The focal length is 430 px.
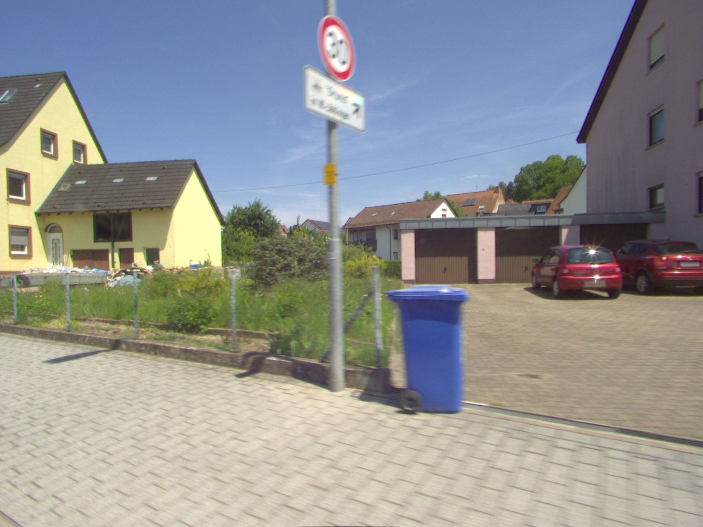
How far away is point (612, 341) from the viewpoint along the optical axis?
660cm

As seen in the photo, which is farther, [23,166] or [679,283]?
[23,166]

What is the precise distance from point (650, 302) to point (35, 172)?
28651mm

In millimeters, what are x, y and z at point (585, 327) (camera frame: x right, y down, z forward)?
(4164, 1097, 7741)

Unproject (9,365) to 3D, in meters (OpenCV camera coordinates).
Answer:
(-4.76, 1.36, 5.90)

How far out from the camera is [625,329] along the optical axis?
294 inches

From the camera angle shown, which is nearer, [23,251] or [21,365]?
[21,365]

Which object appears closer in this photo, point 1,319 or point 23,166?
point 1,319

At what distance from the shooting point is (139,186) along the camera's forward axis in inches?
957

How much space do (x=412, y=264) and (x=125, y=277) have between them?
44.7ft

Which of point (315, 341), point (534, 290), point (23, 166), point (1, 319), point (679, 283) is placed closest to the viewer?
point (315, 341)

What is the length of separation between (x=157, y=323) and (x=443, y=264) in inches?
458

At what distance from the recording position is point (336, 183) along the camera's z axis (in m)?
4.33

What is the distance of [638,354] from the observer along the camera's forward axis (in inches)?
230

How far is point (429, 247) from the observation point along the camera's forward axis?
17.6 metres

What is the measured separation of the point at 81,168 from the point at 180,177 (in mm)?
7058

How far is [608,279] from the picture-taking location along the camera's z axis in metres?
11.3

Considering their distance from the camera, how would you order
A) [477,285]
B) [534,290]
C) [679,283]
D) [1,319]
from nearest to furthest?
[1,319], [679,283], [534,290], [477,285]

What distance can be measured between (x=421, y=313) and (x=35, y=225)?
27.0 metres

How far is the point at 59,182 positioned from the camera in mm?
25278

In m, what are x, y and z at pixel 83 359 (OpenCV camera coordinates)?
(-3.86, 1.33, 6.15)

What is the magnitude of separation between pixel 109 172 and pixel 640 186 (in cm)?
2748

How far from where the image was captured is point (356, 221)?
6289 cm
